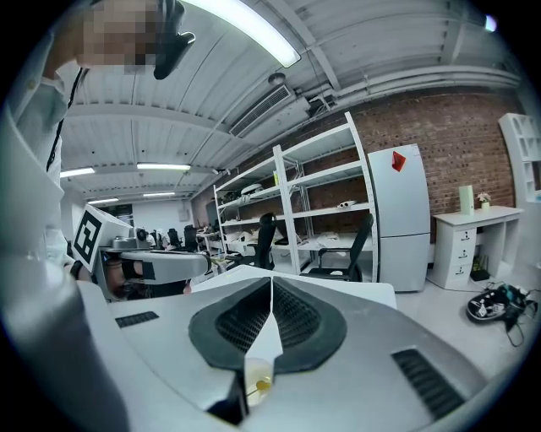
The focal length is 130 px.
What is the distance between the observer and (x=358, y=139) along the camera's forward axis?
3.268ft

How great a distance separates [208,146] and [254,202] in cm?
176.1

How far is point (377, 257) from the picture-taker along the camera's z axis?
3.326ft

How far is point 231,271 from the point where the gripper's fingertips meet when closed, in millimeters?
730

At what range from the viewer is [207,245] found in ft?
12.30

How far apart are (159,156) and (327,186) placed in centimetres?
374.9

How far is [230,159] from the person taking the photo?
3.53 metres

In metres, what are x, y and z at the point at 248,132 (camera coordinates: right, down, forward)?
(-0.434, -1.475, 2.048)

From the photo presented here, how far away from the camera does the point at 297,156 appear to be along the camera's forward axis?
1769 mm

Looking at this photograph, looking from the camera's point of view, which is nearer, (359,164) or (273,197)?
(359,164)

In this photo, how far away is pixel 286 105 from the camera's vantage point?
4.961 feet

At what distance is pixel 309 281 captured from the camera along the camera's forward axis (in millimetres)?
494

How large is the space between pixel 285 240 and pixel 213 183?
3.67 m

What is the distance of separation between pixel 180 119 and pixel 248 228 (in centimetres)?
274.2

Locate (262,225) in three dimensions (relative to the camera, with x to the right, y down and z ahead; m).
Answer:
(-0.111, 0.126, 1.439)

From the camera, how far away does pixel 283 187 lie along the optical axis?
5.371 ft

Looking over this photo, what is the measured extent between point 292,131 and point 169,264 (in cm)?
253.3

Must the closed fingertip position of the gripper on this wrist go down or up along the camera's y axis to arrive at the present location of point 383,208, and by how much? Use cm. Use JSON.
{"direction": "up", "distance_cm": 10.9}

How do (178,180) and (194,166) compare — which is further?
(178,180)

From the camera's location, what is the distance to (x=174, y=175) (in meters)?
3.67

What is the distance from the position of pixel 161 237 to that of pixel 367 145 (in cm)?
630.4

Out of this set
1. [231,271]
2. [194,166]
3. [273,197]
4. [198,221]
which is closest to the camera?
[231,271]

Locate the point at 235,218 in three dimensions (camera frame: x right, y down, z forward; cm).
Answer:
(-102.5, 9.6, 347.2)

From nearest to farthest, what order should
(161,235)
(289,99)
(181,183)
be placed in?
(289,99) → (161,235) → (181,183)

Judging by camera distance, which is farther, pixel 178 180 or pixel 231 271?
pixel 178 180

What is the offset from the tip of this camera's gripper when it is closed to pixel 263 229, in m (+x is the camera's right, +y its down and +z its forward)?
(-0.095, 0.121, 1.335)

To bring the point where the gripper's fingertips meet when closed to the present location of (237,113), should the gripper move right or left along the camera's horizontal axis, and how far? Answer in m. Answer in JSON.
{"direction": "left", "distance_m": 0.604}
